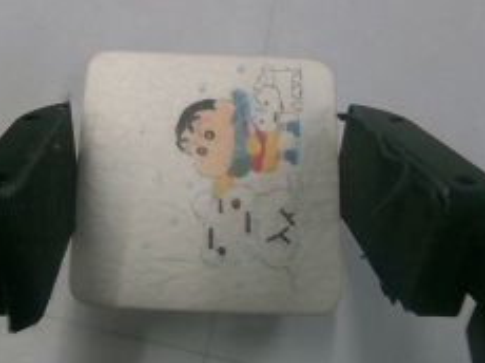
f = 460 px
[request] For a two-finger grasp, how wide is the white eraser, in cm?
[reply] 5.5 cm
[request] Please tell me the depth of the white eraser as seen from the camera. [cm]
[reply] 9.6 cm
